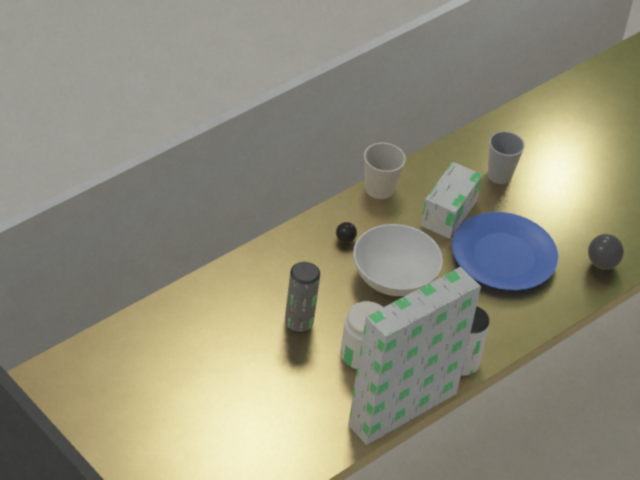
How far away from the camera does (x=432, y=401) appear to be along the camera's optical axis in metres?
3.355

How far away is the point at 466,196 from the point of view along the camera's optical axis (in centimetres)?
363.6

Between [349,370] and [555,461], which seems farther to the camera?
[555,461]

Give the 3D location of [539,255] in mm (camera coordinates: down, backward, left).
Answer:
(29, -3638, -409)

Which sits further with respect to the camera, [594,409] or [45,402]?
[594,409]

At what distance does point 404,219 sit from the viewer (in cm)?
368.1

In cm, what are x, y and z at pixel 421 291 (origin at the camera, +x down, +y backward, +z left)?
(8.4, -317.5, -16.5)

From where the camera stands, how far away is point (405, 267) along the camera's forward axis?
3589 mm

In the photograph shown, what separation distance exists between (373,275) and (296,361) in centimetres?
25.3

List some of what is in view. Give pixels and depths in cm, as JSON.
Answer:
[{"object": "plate", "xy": [505, 250], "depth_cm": 364.4}]

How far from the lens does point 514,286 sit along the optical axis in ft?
11.701

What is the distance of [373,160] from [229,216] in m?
0.346

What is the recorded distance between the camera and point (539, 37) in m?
4.278

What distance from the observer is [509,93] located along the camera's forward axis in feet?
14.250

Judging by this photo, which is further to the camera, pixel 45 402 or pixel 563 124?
pixel 563 124

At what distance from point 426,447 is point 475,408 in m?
0.161

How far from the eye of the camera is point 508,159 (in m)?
3.712

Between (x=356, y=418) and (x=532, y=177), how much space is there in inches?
29.29
